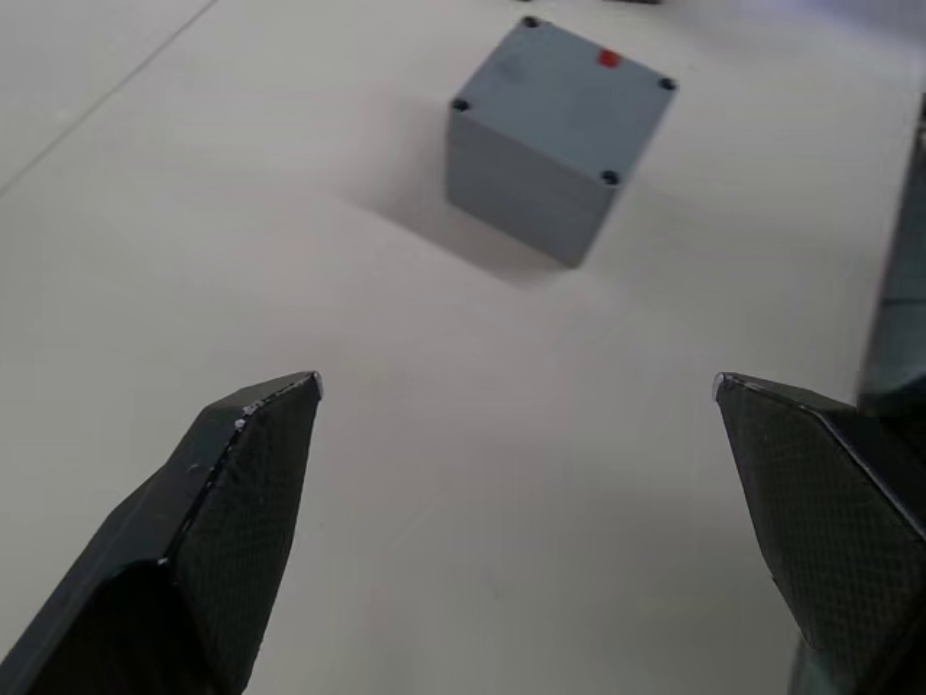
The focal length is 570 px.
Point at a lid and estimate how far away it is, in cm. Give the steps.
Location: (563, 96)
Edges: (484, 62), (650, 135)
Span in the image = sqrt((650 - 484)^2 + (135 - 62)^2) = 181 px
Real span: about 7.6 cm
Depth = focal length * real span / span in the image = 570 * 7.6 / 181 = 23.9 cm
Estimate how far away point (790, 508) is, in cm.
7.8
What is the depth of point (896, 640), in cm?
6.0
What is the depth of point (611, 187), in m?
0.22
